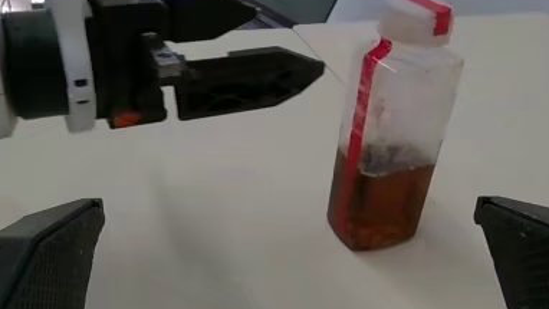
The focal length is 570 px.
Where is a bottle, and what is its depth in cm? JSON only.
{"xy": [403, 86], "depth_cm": 30.5}
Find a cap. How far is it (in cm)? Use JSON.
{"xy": [416, 19], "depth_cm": 29.0}
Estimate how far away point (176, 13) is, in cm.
28.8
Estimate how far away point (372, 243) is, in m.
0.364
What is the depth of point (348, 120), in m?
0.336
